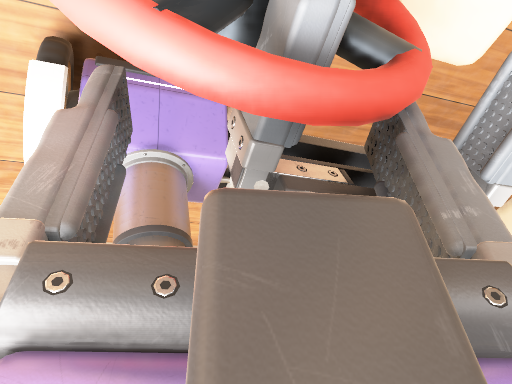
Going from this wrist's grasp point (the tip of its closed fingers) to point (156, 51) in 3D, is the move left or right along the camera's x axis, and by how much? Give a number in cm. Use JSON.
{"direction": "left", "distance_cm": 2.3}

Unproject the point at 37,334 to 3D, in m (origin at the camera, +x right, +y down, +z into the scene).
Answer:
(-0.033, 0.022, 0.060)

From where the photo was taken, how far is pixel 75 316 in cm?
6.3

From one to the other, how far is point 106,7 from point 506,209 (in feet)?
8.00

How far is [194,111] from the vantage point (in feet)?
3.17

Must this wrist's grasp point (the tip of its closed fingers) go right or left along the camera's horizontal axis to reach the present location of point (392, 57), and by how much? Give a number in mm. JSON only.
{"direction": "right", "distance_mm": 47}

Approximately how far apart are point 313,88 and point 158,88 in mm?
914

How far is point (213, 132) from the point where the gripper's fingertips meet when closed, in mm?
824

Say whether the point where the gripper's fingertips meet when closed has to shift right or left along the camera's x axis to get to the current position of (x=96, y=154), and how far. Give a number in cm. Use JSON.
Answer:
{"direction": "left", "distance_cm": 4.2}

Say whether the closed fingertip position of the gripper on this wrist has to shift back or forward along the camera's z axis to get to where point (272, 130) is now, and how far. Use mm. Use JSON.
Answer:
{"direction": "back", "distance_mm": 26}

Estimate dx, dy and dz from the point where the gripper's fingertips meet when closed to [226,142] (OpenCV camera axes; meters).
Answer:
(-0.072, -0.089, 0.817)

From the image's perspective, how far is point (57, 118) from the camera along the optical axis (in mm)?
114

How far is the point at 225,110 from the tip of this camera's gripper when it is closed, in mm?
869

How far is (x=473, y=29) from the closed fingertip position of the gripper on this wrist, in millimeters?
279

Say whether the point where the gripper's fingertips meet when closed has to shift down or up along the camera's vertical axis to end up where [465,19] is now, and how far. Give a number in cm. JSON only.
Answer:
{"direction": "up", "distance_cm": 11.0}

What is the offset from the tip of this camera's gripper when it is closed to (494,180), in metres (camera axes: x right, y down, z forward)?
(0.101, 0.027, 0.013)

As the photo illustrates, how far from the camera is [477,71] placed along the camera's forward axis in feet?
4.48

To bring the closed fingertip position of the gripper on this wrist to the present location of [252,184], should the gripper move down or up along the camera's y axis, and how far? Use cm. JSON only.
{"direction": "down", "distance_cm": 2.9}

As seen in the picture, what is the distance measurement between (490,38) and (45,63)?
80.1 centimetres

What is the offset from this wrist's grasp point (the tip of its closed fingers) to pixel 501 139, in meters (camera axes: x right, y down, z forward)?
(0.102, 0.010, 0.010)
